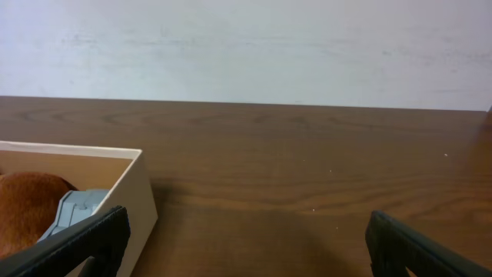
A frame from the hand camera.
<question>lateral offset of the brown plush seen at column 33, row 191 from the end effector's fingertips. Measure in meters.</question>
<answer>Estimate: 0.201m left.</answer>
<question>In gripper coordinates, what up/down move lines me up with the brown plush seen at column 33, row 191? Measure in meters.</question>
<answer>Go 0.073m down.</answer>
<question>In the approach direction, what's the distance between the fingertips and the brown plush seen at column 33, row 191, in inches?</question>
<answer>About 4.7in along the axis.</answer>
